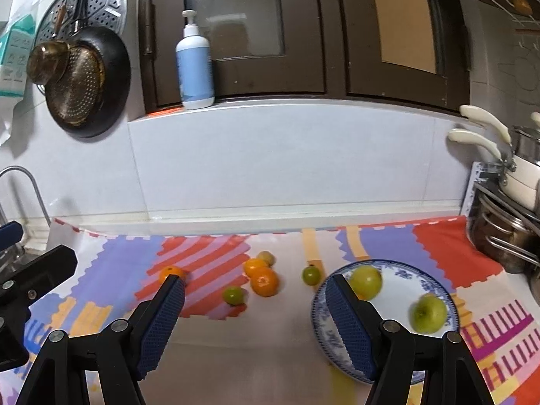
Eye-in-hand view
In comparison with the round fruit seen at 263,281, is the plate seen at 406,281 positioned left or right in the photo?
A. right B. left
A
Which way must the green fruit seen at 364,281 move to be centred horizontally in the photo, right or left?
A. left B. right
A
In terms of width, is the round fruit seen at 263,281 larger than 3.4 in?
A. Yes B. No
B
